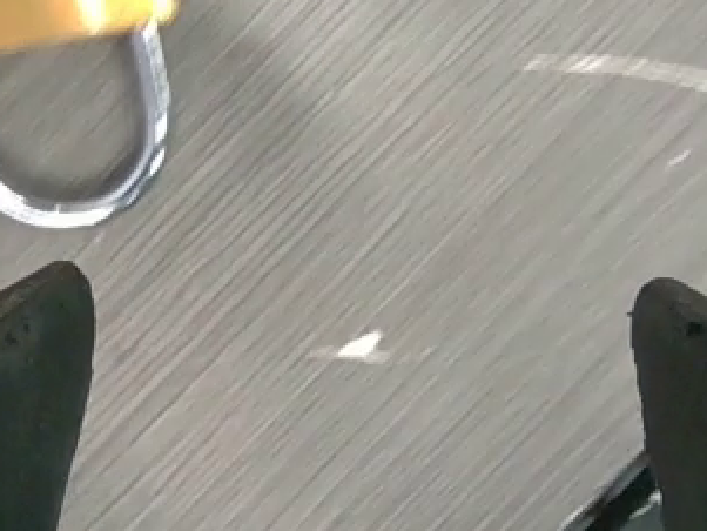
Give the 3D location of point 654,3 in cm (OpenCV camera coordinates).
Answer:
(8.9, -7.7, 29.1)

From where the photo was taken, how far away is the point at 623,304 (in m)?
0.321

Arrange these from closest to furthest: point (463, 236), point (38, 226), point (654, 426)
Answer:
point (654, 426), point (38, 226), point (463, 236)

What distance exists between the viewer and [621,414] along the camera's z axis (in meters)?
0.335

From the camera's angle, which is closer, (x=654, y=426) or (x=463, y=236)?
(x=654, y=426)

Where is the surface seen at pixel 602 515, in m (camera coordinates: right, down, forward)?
(0.084, 0.083, 0.347)

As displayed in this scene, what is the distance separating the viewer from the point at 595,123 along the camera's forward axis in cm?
29.9

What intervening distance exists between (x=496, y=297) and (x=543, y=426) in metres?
0.049

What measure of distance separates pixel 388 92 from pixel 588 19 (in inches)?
2.47

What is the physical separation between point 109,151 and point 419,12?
9.2cm

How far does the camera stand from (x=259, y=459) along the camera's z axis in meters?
0.309

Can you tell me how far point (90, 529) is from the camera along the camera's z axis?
304 millimetres

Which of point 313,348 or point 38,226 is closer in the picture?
point 38,226

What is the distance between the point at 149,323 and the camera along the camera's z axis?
28.8cm

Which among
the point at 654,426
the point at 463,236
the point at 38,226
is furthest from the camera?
the point at 463,236

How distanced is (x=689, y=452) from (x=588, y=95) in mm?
189

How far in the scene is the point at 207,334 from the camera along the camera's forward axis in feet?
0.961

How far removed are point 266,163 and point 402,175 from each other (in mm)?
40

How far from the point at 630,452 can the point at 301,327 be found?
0.400ft

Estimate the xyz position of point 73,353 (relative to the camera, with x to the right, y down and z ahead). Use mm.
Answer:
(-39, 12, 143)

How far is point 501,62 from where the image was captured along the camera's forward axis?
28.7 centimetres

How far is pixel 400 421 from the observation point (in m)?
0.316
